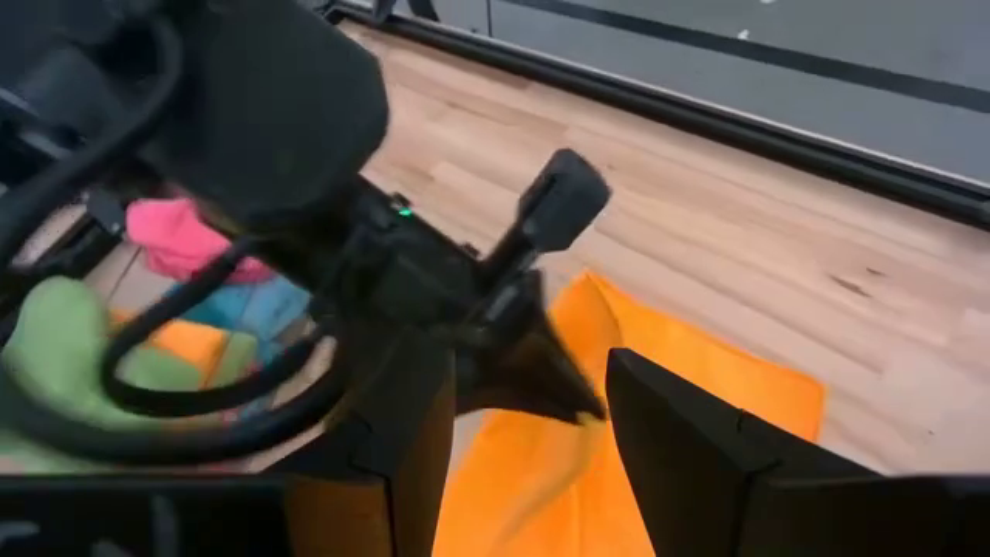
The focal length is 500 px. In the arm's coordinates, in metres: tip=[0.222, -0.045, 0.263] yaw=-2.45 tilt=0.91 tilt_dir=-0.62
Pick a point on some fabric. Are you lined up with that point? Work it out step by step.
Fabric: pixel (582, 520)
Spot straight below the gripper: (635, 497)
Gap right in the image ≈ -0.037 m
Gap up in the image ≈ -0.013 m
Image right, in the arm's axes = (cos(yaw), sin(yaw)) = (cos(-2.45), sin(-2.45)) = (-0.770, -0.638)
Image up, in the arm's axes = (-sin(yaw), cos(yaw)) = (0.638, -0.770)
Move = gap right · image right + gap up · image up = -0.037 · (-0.770, -0.638) + (-0.013) · (0.638, -0.770) = (0.020, 0.034) m
Target = tip + move = (0.222, -0.045) + (0.020, 0.034) = (0.242, -0.011) m
Distance to move = √(0.020² + 0.034²) = 0.039 m
Lined up (within 0.02 m)? 0.039 ≥ 0.02, so no
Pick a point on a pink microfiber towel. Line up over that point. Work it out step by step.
Pink microfiber towel: pixel (180, 242)
Spot straight below the gripper: (635, 497)
Gap right in the image ≈ -0.360 m
Gap up in the image ≈ 0.211 m
Image right, in the arm's axes = (cos(yaw), sin(yaw)) = (cos(-2.45), sin(-2.45)) = (-0.770, -0.638)
Image up, in the arm's axes = (-sin(yaw), cos(yaw)) = (0.638, -0.770)
Move = gap right · image right + gap up · image up = -0.360 · (-0.770, -0.638) + 0.211 · (0.638, -0.770) = (0.412, 0.067) m
Target = tip + move = (0.222, -0.045) + (0.412, 0.067) = (0.634, 0.022) m
Distance to move = √(0.412² + 0.067²) = 0.417 m
Already lined up (within 0.02 m)? 0.417 ≥ 0.02, so no
